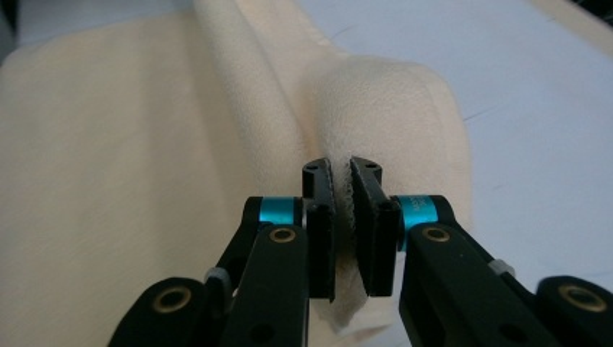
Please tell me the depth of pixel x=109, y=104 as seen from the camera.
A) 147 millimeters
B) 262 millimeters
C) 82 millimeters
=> B
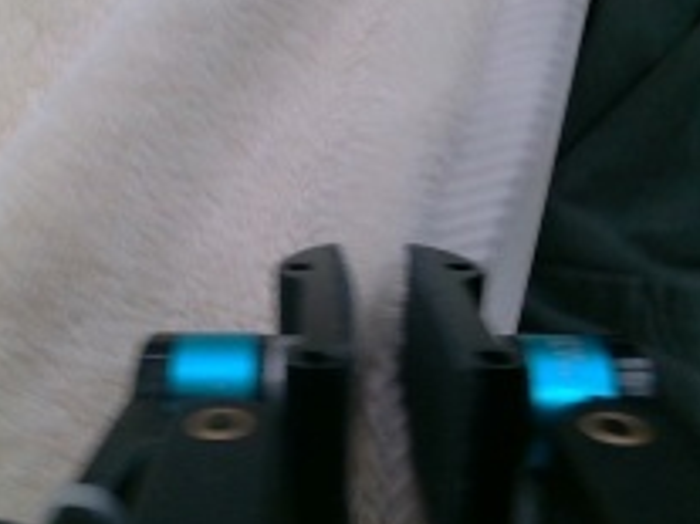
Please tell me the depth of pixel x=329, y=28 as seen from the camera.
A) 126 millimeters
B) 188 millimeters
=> B
